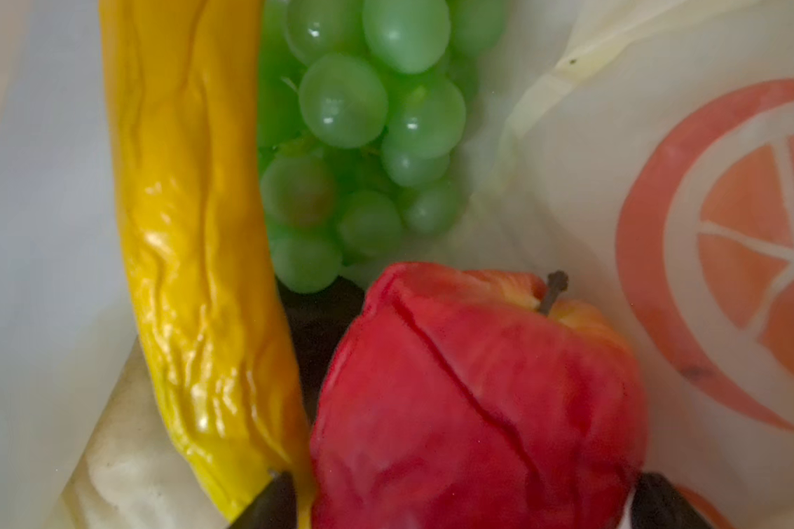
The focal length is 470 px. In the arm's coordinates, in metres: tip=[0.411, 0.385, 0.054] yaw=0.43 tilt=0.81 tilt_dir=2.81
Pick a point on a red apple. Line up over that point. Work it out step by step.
Red apple: pixel (481, 434)
Going straight down, the gripper lands at: (459, 503)
Gap right in the image ≈ 0.016 m
Gap up in the image ≈ 0.020 m
Image right, in the arm's axes = (cos(yaw), sin(yaw)) = (cos(0.43), sin(0.43)) = (0.909, 0.417)
Image up, in the arm's axes = (-sin(yaw), cos(yaw)) = (-0.417, 0.909)
Move = gap right × image right + gap up × image up = 0.016 × (0.909, 0.417) + 0.020 × (-0.417, 0.909) = (0.006, 0.025) m
Goal = tip + move = (0.411, 0.385) + (0.006, 0.025) = (0.417, 0.410) m
Distance to move = √(0.006² + 0.025²) = 0.026 m
Already lined up (within 0.02 m)? 0.026 ≥ 0.02, so no
